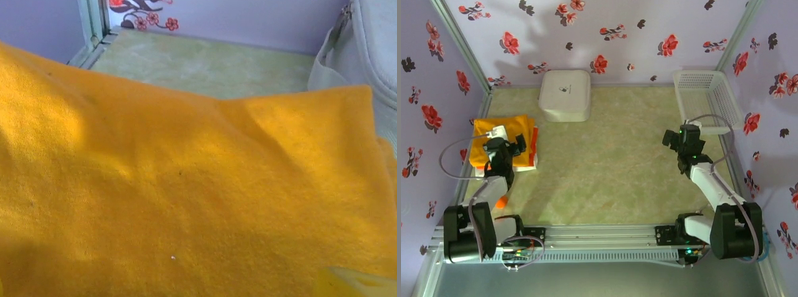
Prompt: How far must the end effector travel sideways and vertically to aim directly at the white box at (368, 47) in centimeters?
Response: 17.5 centimeters to the right, then 3.3 centimeters up

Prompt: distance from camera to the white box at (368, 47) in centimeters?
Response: 25.8 centimeters

